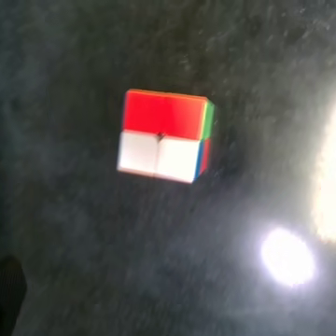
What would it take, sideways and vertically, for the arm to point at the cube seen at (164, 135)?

0.2 inches to the left; 0.1 inches up

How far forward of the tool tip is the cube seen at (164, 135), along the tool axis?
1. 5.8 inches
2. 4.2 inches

2

